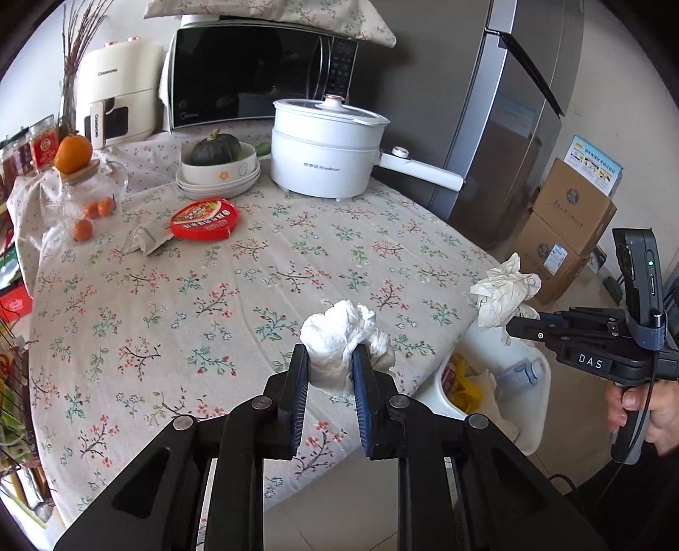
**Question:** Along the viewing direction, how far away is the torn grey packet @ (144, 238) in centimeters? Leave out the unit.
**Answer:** 31

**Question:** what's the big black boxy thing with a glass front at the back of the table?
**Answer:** a microwave

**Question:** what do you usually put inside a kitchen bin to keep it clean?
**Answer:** a bin liner

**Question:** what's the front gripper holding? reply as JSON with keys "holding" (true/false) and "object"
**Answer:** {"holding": true, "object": "crumpled white tissue"}

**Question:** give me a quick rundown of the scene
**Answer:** A table with a floral cloth holds kitchen appliances, a bowl with a dark green squash and a jar with an orange on top. A white bin sits beside the table, near a tall grey fridge and some cardboard boxes. Two handheld-style grippers are in view, each with a crumpled white wad at its jaws.

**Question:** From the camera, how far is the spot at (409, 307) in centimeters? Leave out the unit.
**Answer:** 34

